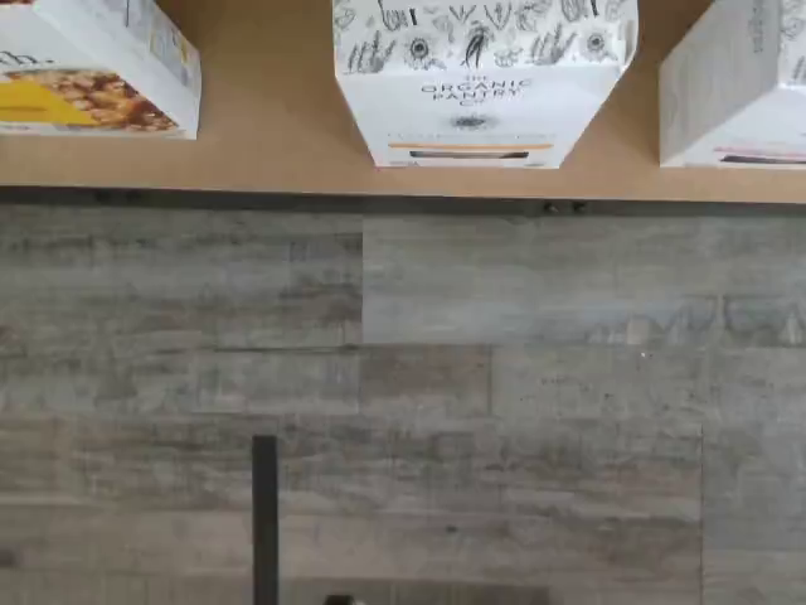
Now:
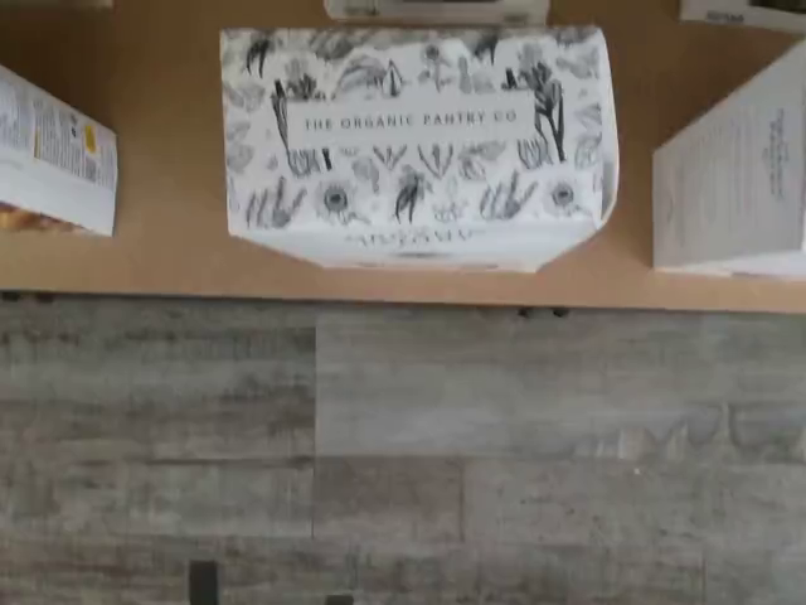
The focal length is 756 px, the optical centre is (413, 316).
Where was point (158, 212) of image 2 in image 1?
[234, 119]
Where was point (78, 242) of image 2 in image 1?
[167, 146]
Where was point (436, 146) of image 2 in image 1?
[498, 4]
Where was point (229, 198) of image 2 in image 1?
[336, 49]
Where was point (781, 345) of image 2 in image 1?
[769, 245]
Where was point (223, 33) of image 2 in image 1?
out of view
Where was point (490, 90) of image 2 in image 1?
out of view
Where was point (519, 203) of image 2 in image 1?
[562, 50]
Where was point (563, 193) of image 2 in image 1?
[596, 41]
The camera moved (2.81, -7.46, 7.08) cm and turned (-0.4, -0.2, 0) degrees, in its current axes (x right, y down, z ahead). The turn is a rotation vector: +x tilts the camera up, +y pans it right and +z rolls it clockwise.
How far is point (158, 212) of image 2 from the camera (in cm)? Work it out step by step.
In image 1: (234, 119)
Lens distortion: small
Corrected for the turn = (234, 119) rotated by (0.4, 0.2, 0) degrees = (236, 114)
Disparity in y = 114 - 212 = -98 px
Pixels from centre = 114 - 316 = -202 px
Depth = (focal length * move down - pixels from centre * move ahead) / disparity = (756 * (-7.46) - (-202) * 7.08) / (-98) = (-5639.76 - (-1430.16)) / (-98) = -4209.6 / (-98) = 43.0 cm
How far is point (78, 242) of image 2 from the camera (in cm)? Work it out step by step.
In image 1: (167, 146)
Lens distortion: small
Corrected for the turn = (167, 146) rotated by (0.4, 0.2, 0) degrees = (170, 141)
Disparity in y = 141 - 242 = -101 px
Pixels from centre = 141 - 316 = -175 px
Depth = (focal length * move down - pixels from centre * move ahead) / disparity = (756 * (-7.46) - (-175) * 7.08) / (-101) = (-5639.76 - (-1239)) / (-101) = -4400.76 / (-101) = 43.6 cm
